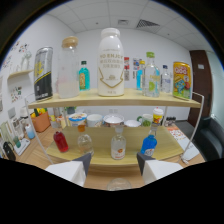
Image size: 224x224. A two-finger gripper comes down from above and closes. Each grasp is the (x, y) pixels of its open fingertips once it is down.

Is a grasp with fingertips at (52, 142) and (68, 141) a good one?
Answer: Yes

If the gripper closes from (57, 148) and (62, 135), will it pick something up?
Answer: Yes

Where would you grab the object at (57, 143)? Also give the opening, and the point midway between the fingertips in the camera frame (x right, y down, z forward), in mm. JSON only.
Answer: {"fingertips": [[50, 141], [71, 140]], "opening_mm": 75, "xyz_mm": [-158, 87, 223]}

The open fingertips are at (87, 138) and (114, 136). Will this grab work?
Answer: No

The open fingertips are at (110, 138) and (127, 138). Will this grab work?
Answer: Yes

